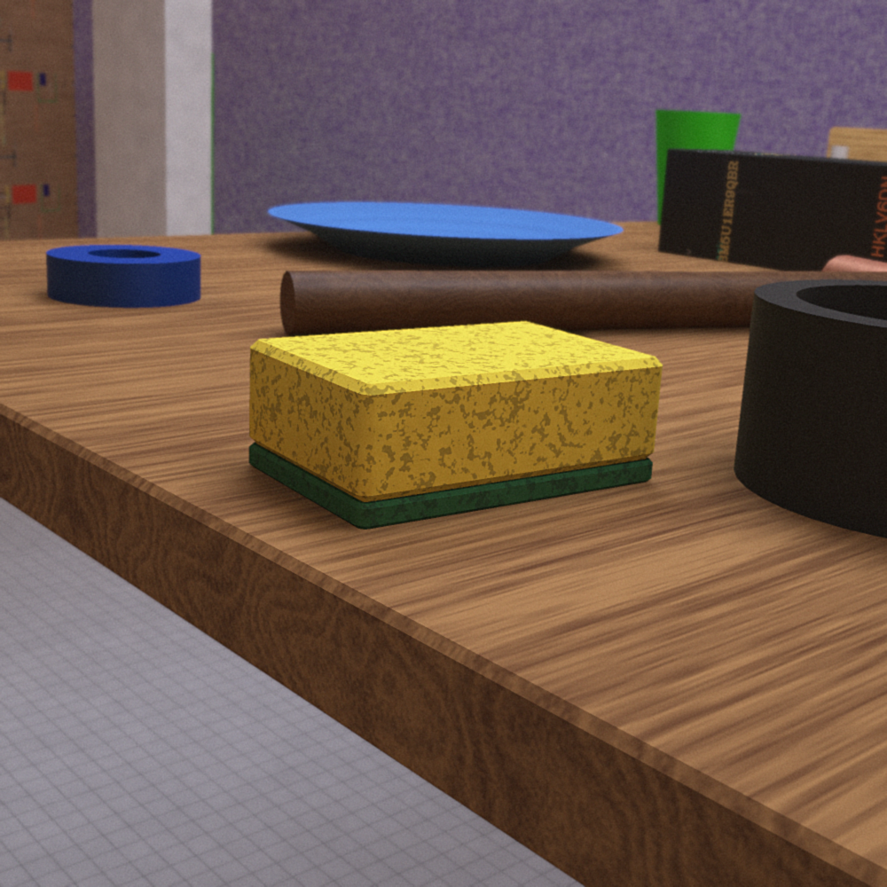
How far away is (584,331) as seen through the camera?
1.759ft

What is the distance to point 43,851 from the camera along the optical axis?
4.719ft

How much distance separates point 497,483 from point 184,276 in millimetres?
296

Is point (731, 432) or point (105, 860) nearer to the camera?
point (731, 432)

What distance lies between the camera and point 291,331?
482mm

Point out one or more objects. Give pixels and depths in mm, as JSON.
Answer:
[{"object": "sponge", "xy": [449, 419], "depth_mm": 278}]

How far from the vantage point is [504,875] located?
1439 millimetres

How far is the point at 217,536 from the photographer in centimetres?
27.4

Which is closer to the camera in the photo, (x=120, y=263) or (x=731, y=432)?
(x=731, y=432)

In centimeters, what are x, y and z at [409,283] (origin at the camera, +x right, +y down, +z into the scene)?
(-1.3, -6.3, 49.3)

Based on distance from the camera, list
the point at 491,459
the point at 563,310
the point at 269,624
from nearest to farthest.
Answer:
the point at 269,624, the point at 491,459, the point at 563,310

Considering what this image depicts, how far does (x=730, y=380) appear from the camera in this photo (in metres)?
0.45

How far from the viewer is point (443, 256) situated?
0.72 meters

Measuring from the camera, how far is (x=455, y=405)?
278 millimetres

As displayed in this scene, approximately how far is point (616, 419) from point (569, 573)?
0.211 feet

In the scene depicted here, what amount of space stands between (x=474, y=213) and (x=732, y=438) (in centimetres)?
54.2

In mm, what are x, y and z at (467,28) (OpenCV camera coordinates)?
(69, -1166, 3509)

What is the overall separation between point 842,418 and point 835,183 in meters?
0.51
